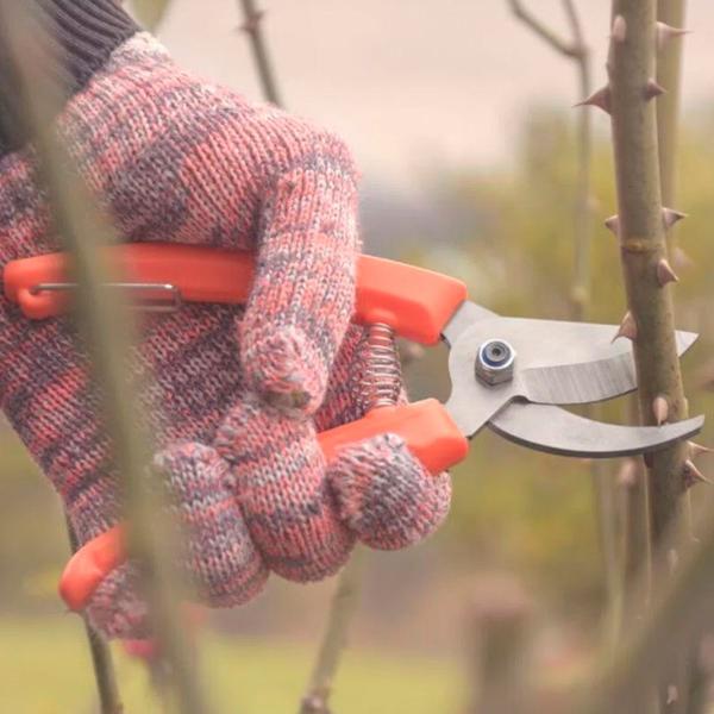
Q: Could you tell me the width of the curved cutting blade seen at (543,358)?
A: 0.9 inches
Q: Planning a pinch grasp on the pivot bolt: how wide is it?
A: 0.4 inches
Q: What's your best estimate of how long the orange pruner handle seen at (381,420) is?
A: 4.6 inches
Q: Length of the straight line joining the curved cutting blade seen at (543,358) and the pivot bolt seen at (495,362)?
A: 0.6 inches
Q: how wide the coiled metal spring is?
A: 0.4 inches
